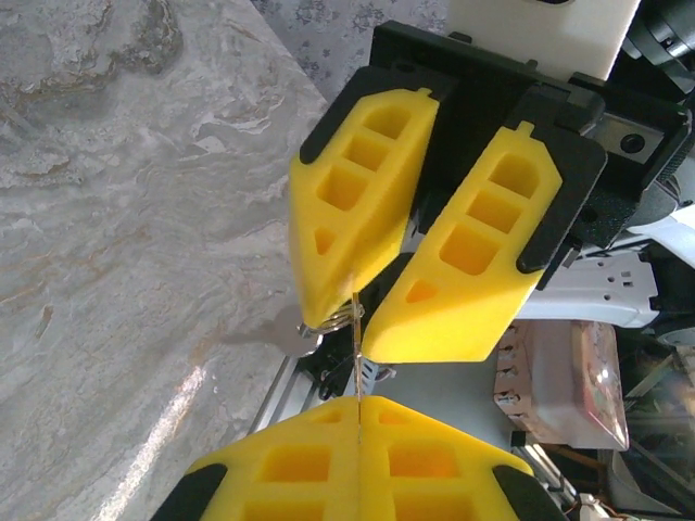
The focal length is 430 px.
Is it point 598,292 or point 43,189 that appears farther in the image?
point 598,292

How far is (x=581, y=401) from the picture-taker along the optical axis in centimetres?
63.8

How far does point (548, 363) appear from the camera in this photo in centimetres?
70.4

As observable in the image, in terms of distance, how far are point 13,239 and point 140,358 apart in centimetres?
12.7

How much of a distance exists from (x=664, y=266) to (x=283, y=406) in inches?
15.39

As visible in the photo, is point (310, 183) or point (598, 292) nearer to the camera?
point (310, 183)

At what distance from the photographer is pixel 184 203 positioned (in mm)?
415

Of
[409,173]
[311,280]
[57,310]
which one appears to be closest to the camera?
[311,280]

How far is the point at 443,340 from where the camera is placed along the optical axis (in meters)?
0.098

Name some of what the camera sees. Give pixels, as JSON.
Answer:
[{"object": "key", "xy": [356, 369]}]

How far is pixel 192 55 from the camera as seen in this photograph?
470mm

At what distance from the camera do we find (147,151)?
0.400 metres

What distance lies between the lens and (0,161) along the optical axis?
0.312 meters

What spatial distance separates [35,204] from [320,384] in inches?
12.50

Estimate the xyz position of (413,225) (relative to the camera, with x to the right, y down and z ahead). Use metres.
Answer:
(0.022, -0.013, 0.159)

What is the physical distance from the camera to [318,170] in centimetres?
10.6

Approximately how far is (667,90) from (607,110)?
83mm

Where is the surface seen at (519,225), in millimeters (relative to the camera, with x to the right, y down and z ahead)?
(38, -8, 96)
